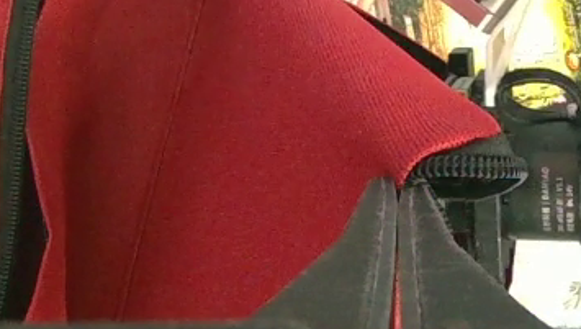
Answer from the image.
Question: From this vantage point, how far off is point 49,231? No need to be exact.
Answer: approx. 27 cm

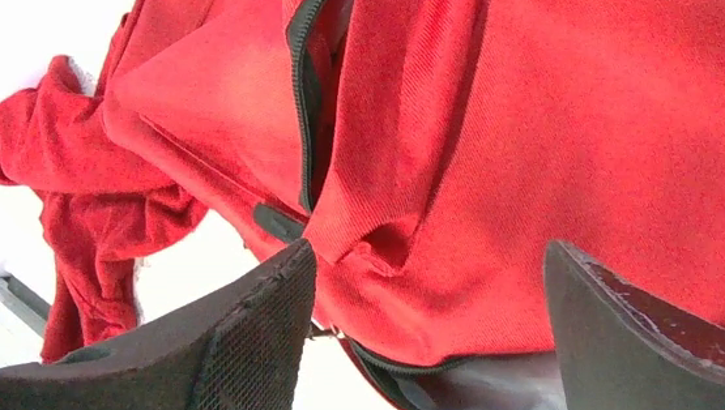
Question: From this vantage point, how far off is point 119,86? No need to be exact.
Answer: approx. 30 cm

